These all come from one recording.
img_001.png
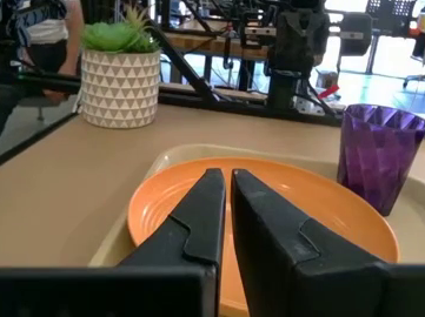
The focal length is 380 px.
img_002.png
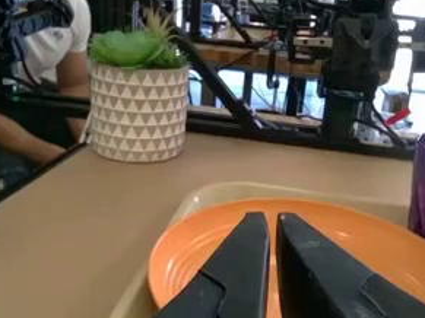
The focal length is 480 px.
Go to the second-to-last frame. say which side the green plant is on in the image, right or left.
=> left
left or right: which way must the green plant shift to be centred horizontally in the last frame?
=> right
